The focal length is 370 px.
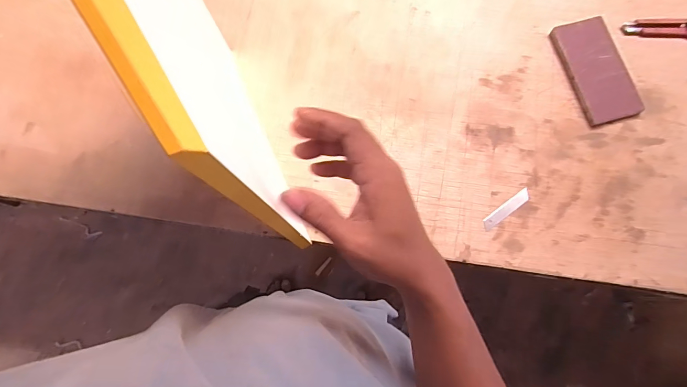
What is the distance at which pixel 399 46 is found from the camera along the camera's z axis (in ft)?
2.195

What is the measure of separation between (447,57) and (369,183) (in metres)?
0.488

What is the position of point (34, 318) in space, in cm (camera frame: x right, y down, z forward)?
(-116.3, 47.3, 143.6)

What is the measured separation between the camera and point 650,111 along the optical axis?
0.610 meters

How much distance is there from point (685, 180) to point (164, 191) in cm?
84.3

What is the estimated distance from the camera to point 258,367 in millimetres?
272

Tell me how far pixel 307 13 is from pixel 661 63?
64.0 centimetres

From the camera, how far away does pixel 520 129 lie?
621 mm

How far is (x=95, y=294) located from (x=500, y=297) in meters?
1.533

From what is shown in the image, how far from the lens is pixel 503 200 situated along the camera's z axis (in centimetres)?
58.9

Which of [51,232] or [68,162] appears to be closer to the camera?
[68,162]

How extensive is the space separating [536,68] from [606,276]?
36.7cm

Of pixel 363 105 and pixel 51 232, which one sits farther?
pixel 51 232

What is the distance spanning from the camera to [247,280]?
137.7 cm

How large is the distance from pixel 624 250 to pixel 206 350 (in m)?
0.604

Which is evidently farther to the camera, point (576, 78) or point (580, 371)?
point (580, 371)

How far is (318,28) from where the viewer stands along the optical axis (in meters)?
0.699

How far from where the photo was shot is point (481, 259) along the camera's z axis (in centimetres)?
57.1

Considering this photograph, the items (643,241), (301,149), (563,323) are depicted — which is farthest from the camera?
(563,323)

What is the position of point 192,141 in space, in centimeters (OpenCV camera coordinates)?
(-8.0, -2.7, 20.1)

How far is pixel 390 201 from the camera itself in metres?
0.264

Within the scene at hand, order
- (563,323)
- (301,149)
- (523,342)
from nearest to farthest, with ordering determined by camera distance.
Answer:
1. (301,149)
2. (523,342)
3. (563,323)

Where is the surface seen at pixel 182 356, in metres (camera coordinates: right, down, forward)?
(-0.111, 0.113, 0.259)
